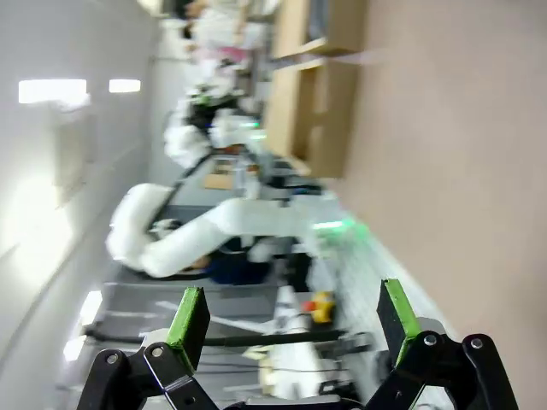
- Let me know the depth of the point at column 377, row 200. Measure in cm. No need to be exact.
- Depth: 51 cm.
- I want to know how far the point at column 125, row 61 is from the point at column 252, row 295. Measure in cm. No need to be exact.
- It comes to 380 cm.
- Of the two, the point at column 491, row 98 and the point at column 418, row 111, which one is farther back?
- That would be the point at column 418, row 111.
- Checking: how far is the point at column 28, row 285 from the point at column 491, row 98? Measure in cm. No need to be exact.
- roughly 289 cm
- Depth check: which is nearer the camera, the point at column 28, row 285 or the point at column 125, row 61?
- The point at column 28, row 285 is nearer the lens.
- Which one is deeper in the image, the point at column 252, row 295 or the point at column 373, row 289?
- That's the point at column 252, row 295.
